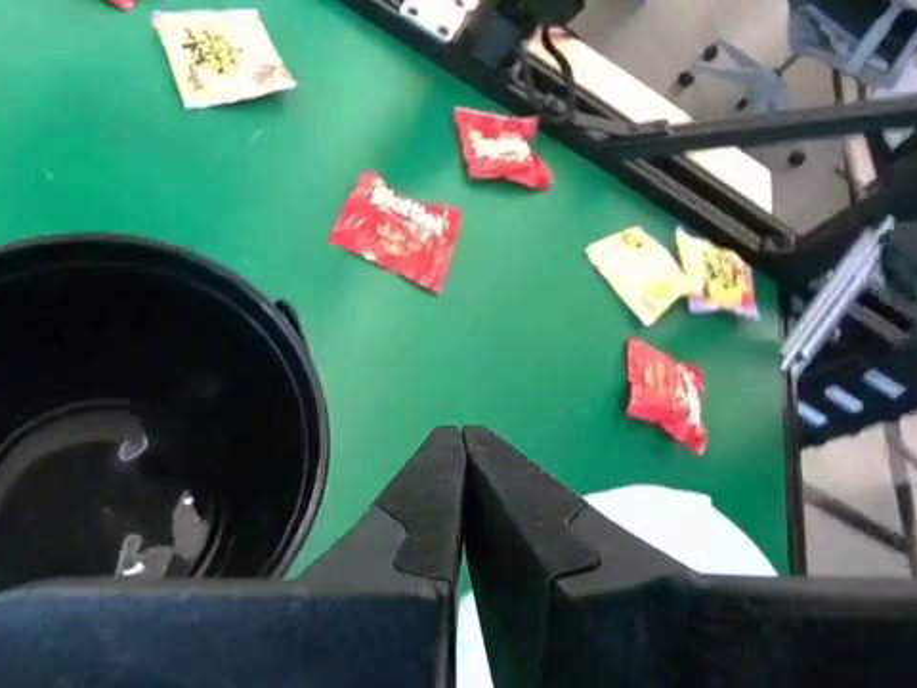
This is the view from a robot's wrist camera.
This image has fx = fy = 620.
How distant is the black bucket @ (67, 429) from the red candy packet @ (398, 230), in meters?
0.237 m.
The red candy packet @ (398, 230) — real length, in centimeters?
8.2 cm.
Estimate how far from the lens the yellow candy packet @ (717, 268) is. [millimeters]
538 mm.
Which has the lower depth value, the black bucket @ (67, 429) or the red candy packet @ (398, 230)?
The black bucket.
